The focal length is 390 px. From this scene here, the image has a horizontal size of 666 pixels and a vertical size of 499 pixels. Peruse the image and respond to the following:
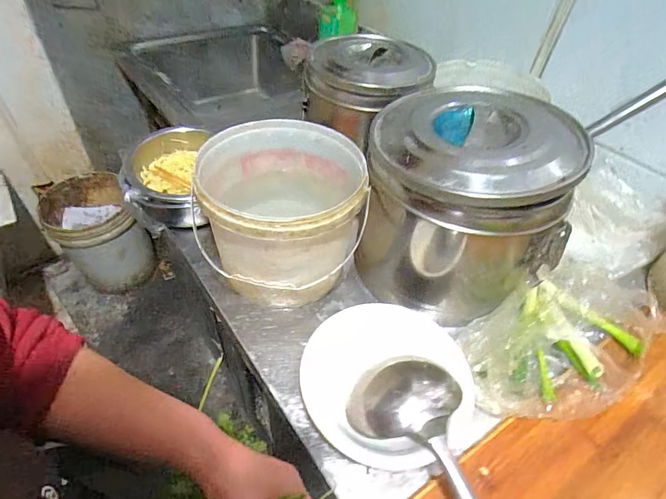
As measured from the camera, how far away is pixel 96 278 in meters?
1.435

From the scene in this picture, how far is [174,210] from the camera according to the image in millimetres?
628

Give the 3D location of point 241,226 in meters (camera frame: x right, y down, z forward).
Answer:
(-0.105, -0.026, 0.446)

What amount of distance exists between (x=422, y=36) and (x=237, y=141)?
92.6 cm

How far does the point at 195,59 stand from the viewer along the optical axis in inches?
51.20

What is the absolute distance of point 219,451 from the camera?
33.6 centimetres

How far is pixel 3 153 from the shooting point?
1.248 metres

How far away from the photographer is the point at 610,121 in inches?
19.30

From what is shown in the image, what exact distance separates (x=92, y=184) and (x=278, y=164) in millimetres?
1052

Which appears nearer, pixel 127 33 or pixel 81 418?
pixel 81 418

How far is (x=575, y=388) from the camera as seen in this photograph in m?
0.498

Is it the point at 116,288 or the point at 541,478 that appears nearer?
the point at 541,478

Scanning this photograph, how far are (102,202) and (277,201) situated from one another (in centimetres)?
104.3

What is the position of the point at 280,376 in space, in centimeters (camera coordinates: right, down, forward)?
(-6.9, 16.6, 51.0)

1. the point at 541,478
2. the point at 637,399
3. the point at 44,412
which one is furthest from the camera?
the point at 637,399

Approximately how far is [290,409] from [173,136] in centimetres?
52.5

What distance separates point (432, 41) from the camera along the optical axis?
123.4 centimetres

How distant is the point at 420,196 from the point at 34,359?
39.1 cm

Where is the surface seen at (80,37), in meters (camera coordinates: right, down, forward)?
(-0.708, -0.596, 1.096)

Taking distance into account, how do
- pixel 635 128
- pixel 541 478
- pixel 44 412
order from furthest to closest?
pixel 635 128 → pixel 541 478 → pixel 44 412

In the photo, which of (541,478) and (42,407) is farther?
(541,478)

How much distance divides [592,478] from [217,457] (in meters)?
0.405

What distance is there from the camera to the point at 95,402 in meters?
0.319
